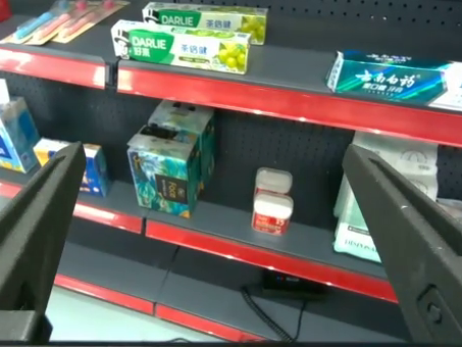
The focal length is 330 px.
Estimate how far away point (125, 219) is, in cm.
78.4
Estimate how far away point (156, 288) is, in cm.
99.8
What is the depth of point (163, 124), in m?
0.737
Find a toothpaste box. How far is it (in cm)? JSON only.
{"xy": [243, 19], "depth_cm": 54.7}
